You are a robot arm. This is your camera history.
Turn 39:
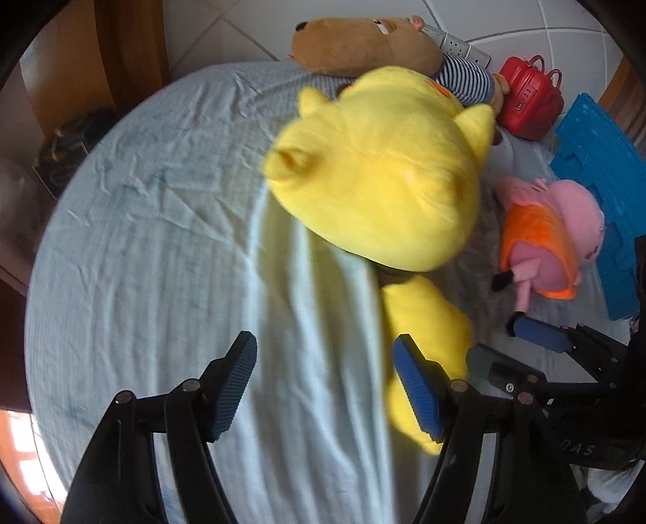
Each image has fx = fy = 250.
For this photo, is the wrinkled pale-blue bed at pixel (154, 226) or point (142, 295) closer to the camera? Point (142, 295).
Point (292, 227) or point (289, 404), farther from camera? Point (292, 227).
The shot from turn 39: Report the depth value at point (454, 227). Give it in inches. Roughly 4.9 inches.
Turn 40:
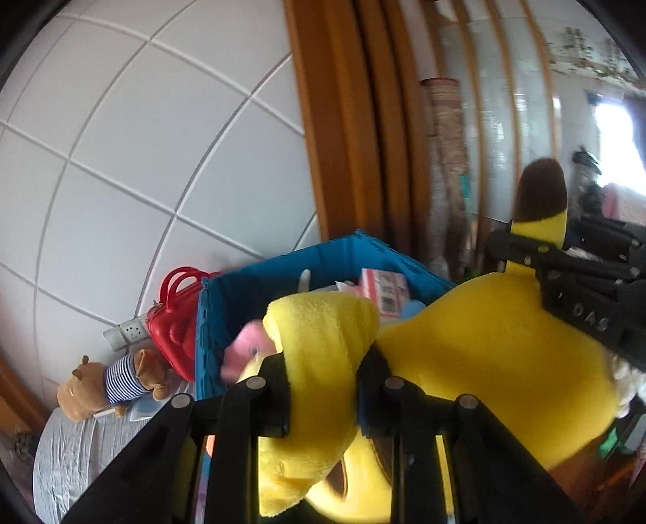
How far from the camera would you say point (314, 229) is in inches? Roughly 34.7 inches.
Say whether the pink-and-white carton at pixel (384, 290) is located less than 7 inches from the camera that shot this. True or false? False.
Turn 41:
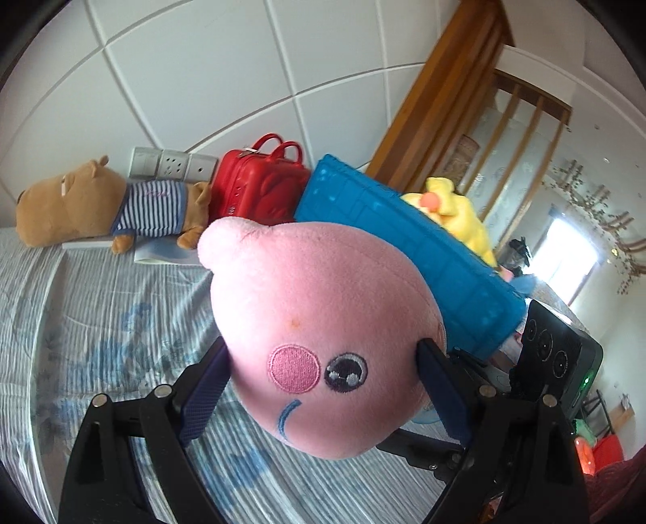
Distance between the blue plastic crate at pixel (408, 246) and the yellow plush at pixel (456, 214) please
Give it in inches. Roughly 6.6 inches.
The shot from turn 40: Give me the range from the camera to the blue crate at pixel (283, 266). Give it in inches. Roughly 23.2 inches.
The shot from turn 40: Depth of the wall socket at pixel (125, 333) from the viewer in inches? Roughly 24.5 inches.
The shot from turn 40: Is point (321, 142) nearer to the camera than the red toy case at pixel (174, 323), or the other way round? The red toy case at pixel (174, 323).
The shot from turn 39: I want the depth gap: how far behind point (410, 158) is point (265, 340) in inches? Roughly 2.2 inches.
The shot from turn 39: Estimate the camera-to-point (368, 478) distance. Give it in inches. Roughly 5.2 inches.
